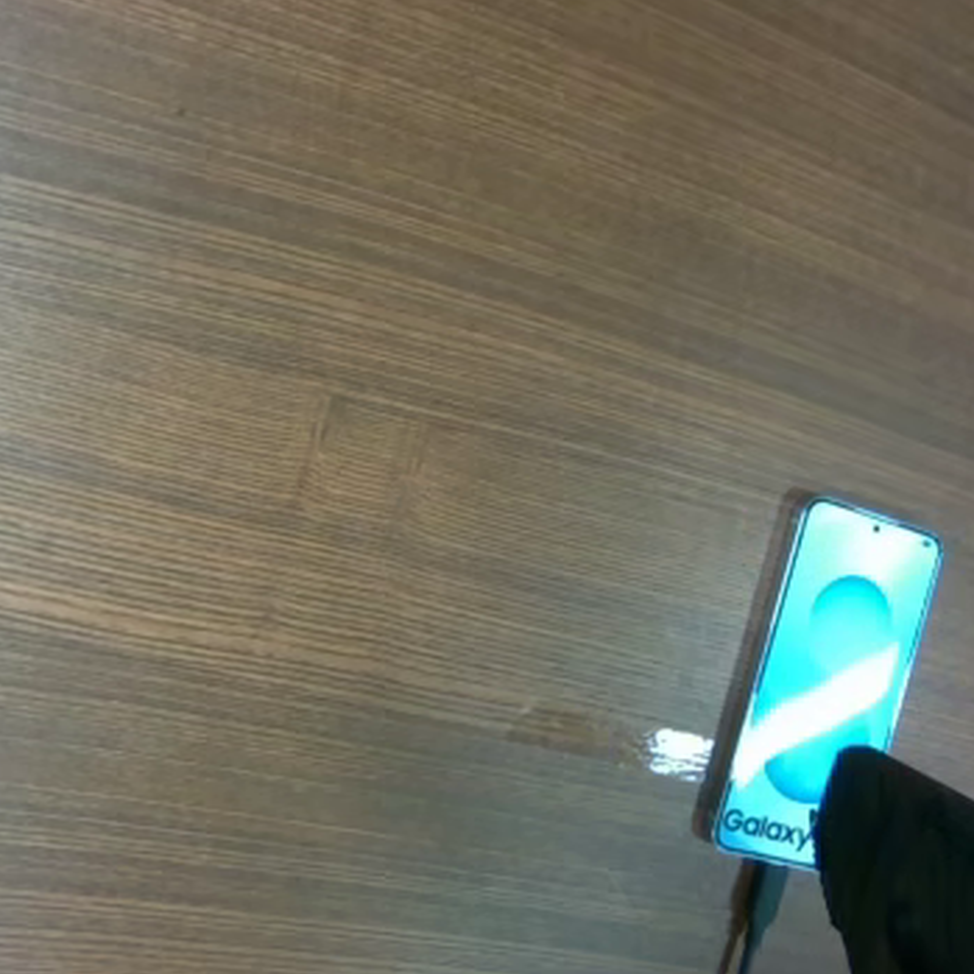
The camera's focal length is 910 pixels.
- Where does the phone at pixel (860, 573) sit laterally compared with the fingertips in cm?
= 19.3 to the right
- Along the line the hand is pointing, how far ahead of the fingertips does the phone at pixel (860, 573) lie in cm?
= 24.2
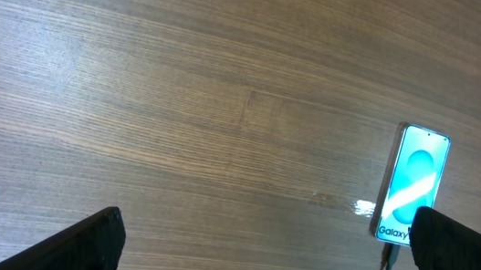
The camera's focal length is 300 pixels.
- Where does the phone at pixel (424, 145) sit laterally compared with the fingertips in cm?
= 19.3 to the right
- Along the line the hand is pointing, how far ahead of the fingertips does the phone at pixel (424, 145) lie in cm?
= 24.5
